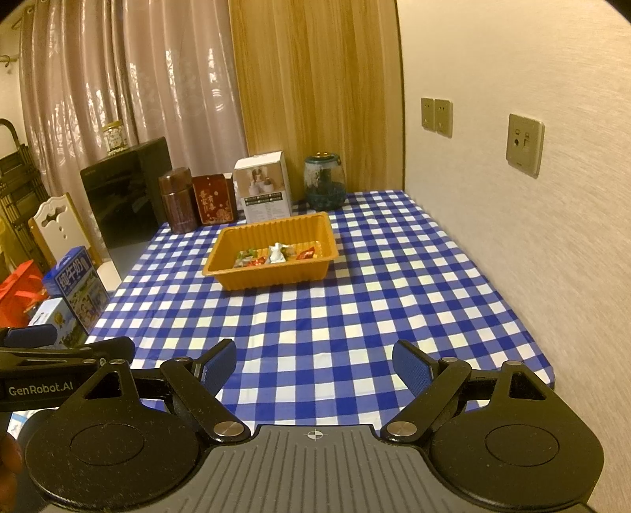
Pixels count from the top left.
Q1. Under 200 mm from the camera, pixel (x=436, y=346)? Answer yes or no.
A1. no

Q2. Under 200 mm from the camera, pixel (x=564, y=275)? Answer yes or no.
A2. no

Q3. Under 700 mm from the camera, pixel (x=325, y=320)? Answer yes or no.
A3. yes

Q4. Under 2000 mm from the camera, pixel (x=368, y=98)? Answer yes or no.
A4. yes

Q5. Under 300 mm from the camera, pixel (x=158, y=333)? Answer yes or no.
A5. no

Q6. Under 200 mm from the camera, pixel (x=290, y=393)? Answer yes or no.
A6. no

